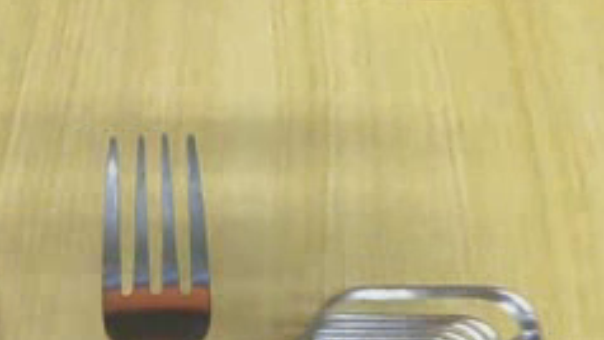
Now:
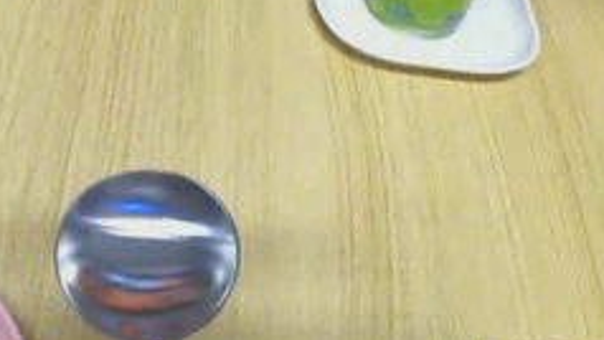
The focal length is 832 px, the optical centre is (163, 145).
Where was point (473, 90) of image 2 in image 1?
[426, 5]
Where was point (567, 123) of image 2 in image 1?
[523, 37]
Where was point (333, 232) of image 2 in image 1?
[272, 152]
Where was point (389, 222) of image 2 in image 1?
[328, 142]
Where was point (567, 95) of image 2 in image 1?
[526, 8]
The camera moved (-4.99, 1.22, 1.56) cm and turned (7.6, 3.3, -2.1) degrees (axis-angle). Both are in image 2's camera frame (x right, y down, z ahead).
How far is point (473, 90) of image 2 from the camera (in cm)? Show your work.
Match in image 1: (426, 5)
Lens distortion: too large to triangulate
Estimated depth ~ 43.7 cm
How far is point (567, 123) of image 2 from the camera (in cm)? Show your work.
Match in image 1: (523, 37)
Lens distortion: too large to triangulate
Estimated depth ~ 42.4 cm
